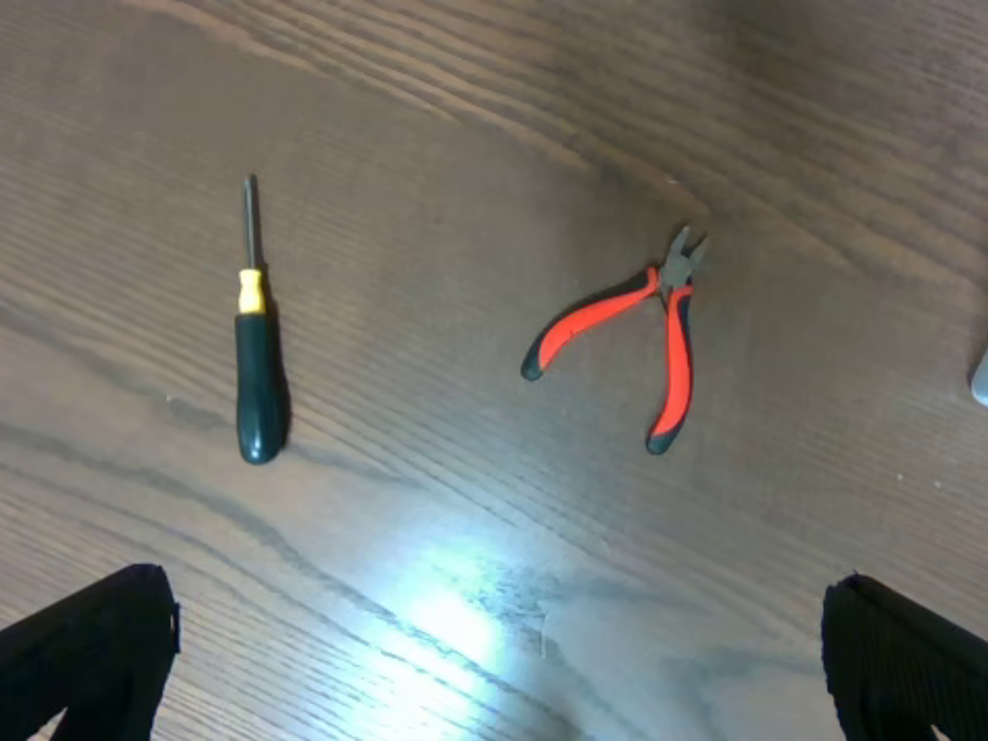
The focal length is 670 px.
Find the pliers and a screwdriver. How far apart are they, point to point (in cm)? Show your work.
Pliers: pixel (663, 280), depth ≈ 32.7 cm
Screwdriver: pixel (260, 414), depth ≈ 33.5 cm
Difference across the image ≈ 21.1 cm
Depth difference = 33.5 - 32.7 = 0.8 cm
Straight-line distance = √(difference across the image² + depth difference²) = √(21.1² + 0.8²) = 21.1 cm
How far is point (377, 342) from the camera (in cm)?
34.8
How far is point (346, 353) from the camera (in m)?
0.350
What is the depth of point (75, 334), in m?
0.367
